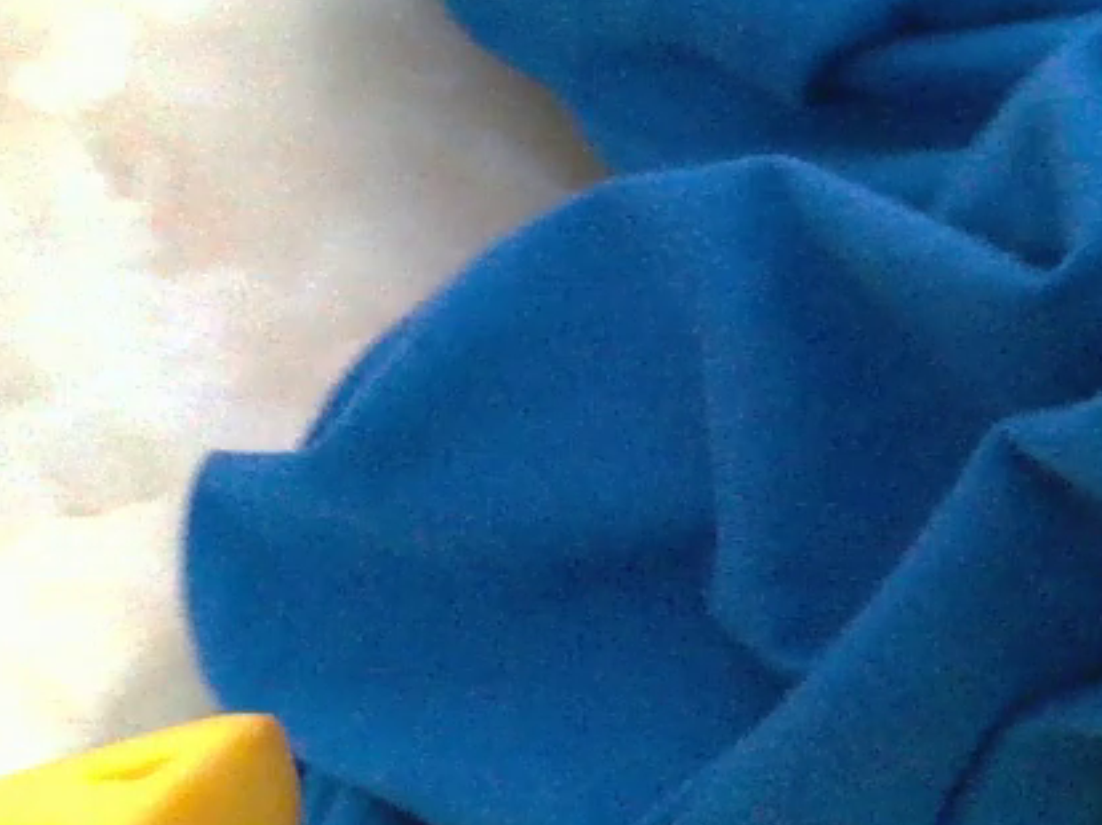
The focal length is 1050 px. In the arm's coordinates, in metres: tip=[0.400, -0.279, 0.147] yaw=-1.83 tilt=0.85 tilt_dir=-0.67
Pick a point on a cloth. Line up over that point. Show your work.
Cloth: at (813, 730)
Spot straight below the gripper: (712, 776)
Offset right in the image ~ 0.004 m
Offset up in the image ~ 0.003 m
Image right, in the arm's axes = (cos(yaw), sin(yaw)) = (cos(-1.83), sin(-1.83)) = (-0.256, -0.967)
Image up, in the arm's axes = (-sin(yaw), cos(yaw)) = (0.967, -0.256)
Move = offset right * image right + offset up * image up = 0.004 * (-0.256, -0.967) + 0.003 * (0.967, -0.256) = (0.002, -0.005) m
Target = tip + move = (0.400, -0.279) + (0.002, -0.005) = (0.402, -0.284) m
Length of the move = sqrt(0.002**2 + (-0.005)**2) = 0.005 m
Lined up already (within 0.02 m)? 0.005 < 0.02, so yes
